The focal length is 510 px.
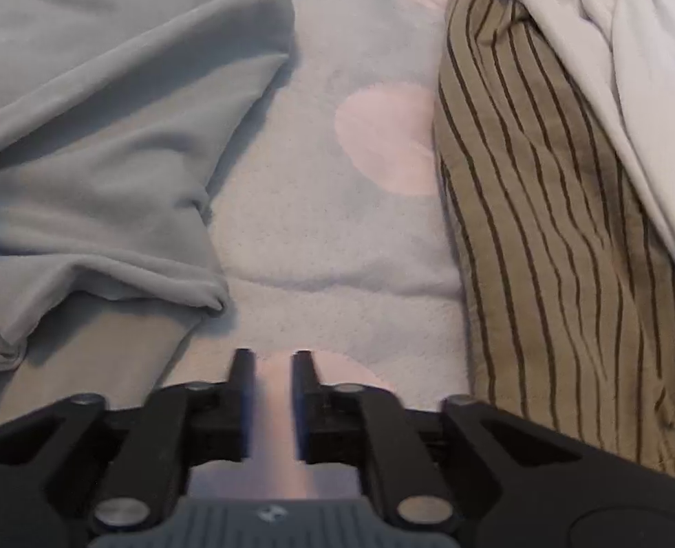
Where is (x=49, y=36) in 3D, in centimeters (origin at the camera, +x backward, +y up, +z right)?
(-22.5, 12.7, -15.3)

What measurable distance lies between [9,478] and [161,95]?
0.621 ft

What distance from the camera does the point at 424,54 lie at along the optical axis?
0.27m

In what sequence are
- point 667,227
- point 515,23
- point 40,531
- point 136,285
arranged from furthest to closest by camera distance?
1. point 515,23
2. point 667,227
3. point 136,285
4. point 40,531

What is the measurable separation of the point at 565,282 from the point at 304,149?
0.12 m

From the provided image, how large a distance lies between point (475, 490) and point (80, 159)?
17.5 centimetres

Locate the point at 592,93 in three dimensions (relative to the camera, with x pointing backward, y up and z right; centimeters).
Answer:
(-21.9, 8.4, 12.6)

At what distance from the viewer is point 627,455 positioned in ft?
0.58

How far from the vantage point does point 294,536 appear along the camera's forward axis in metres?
0.05

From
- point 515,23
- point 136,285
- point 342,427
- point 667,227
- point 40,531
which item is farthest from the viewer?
point 515,23

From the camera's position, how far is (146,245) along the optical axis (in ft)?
0.58

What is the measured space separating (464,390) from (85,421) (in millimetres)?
149

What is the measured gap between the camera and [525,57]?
0.24 meters

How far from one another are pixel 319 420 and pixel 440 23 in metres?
0.27

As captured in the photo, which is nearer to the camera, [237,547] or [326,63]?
[237,547]

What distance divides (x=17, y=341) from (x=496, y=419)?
0.449ft

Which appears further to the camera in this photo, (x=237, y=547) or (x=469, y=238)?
(x=469, y=238)

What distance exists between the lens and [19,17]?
0.23 m

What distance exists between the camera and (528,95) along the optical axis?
235mm

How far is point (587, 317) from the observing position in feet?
0.62

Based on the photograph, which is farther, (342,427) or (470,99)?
(470,99)

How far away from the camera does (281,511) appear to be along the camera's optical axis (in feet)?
0.19

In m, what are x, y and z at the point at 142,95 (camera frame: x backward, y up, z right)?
(-0.202, 0.076, -0.083)
